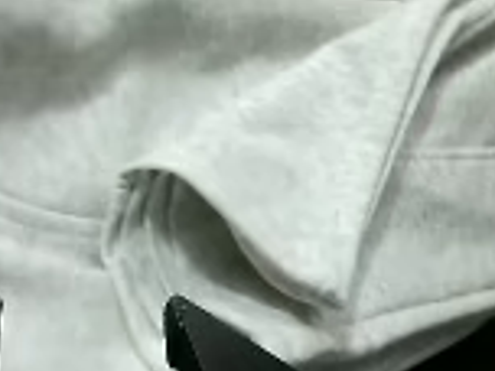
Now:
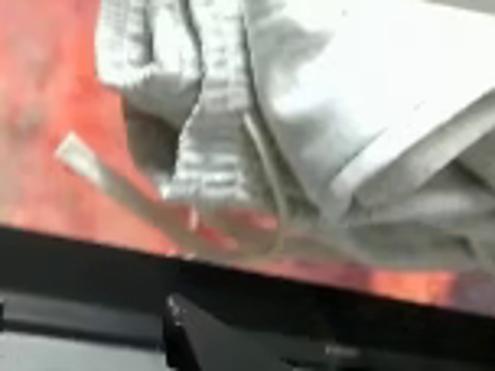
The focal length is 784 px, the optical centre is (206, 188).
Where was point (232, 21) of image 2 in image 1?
out of view
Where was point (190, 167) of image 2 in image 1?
out of view
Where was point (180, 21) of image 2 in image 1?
out of view
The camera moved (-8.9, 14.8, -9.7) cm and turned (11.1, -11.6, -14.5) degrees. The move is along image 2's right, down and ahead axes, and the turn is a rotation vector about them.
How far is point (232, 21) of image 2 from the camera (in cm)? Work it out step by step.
Match in image 1: out of view, so can't triangulate
Depth: about 32.7 cm
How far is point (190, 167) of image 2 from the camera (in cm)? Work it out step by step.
Match in image 1: out of view, so can't triangulate
Depth: about 33.0 cm
